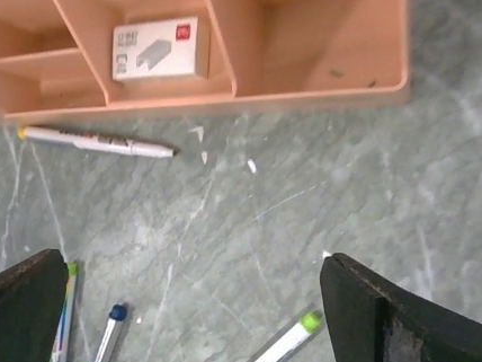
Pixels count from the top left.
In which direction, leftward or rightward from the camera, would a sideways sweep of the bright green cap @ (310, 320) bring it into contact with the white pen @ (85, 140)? leftward
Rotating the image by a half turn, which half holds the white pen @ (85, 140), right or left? right
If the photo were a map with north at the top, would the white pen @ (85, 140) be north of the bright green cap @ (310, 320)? yes
